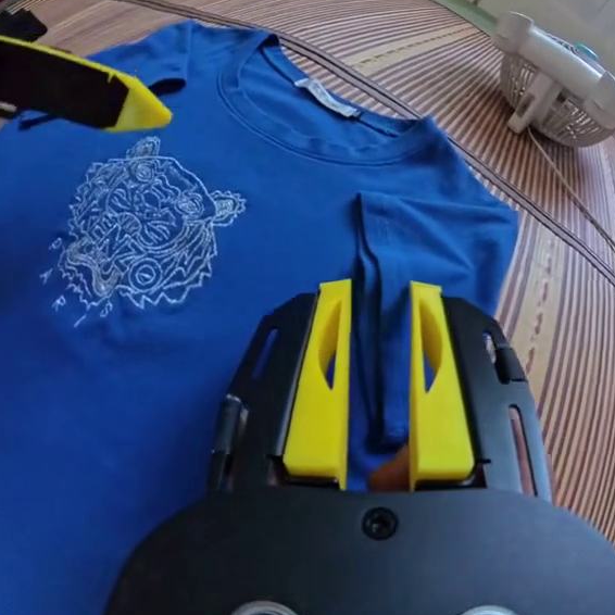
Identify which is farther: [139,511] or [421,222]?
[421,222]

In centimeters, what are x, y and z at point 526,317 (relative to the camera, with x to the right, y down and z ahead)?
(24.9, 1.5, 29.0)

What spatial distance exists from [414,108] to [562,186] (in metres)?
0.323

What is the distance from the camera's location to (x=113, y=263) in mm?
259

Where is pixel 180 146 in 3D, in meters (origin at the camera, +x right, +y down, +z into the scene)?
(-0.148, -0.172, 0.303)

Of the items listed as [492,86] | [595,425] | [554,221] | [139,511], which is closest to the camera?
[139,511]

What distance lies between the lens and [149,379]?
236 millimetres

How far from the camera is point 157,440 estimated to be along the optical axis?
22.2 centimetres

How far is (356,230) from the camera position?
0.292 meters

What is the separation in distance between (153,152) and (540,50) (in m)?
0.667

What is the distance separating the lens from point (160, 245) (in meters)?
0.269

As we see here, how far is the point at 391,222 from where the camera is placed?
296mm

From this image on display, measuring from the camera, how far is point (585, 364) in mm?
277

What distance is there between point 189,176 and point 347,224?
0.563 feet

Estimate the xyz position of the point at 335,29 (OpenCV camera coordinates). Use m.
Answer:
(0.023, -0.559, 0.467)

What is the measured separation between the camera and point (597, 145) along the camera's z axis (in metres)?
0.534

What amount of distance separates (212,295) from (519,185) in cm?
46.8

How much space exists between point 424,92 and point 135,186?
0.476 metres

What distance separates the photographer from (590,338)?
291mm

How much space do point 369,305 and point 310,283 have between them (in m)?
0.057

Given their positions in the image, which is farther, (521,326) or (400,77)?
(400,77)

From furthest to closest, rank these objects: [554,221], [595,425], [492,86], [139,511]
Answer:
[492,86], [554,221], [595,425], [139,511]

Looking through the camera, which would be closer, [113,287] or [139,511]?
[139,511]
